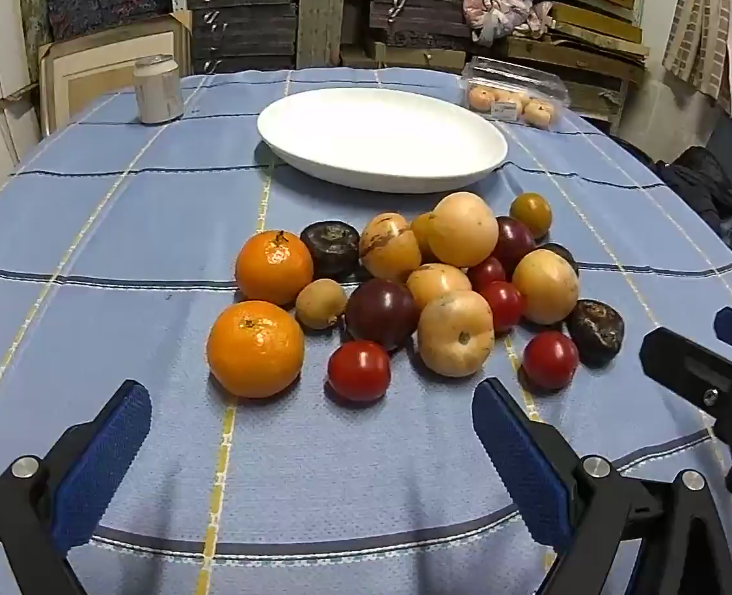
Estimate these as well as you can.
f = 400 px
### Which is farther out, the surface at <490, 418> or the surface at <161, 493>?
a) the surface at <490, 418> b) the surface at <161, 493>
b

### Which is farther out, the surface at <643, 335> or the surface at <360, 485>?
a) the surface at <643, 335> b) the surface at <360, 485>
a

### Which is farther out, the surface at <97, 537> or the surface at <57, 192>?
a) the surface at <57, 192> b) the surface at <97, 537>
a

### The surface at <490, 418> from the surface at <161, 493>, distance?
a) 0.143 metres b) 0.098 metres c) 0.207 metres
a

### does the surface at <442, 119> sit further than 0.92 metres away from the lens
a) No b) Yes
a

